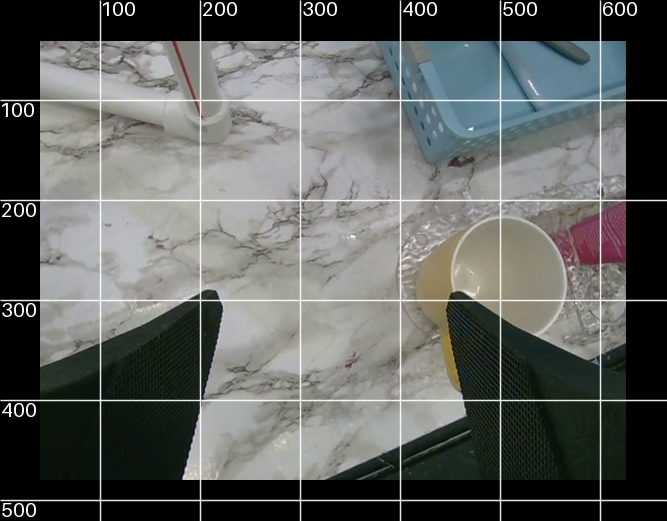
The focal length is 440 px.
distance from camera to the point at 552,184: 40.9 cm.
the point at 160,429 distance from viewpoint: 10.8 cm.
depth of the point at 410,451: 35.6 cm.
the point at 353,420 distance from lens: 35.2 cm.
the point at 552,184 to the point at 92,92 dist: 40.0 cm.
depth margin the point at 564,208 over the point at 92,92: 7.3 cm.
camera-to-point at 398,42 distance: 35.0 cm.
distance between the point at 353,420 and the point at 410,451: 5.4 cm.
